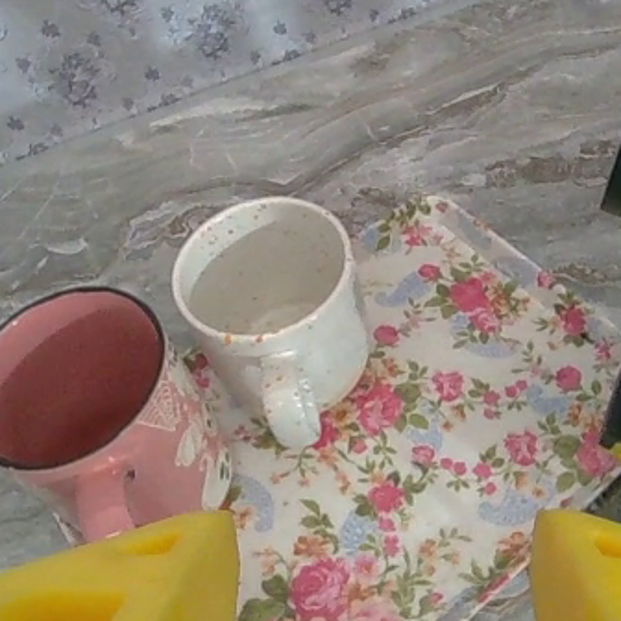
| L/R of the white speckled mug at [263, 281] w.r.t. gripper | left |
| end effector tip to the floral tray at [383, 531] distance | 28 centimetres |
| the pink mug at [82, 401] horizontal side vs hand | left |
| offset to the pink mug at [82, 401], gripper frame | 15 centimetres left; 14 centimetres down; 22 centimetres forward |
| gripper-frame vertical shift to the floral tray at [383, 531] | 20 centimetres down |
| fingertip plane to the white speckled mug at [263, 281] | 30 centimetres |
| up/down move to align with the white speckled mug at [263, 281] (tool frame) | 11 centimetres down |
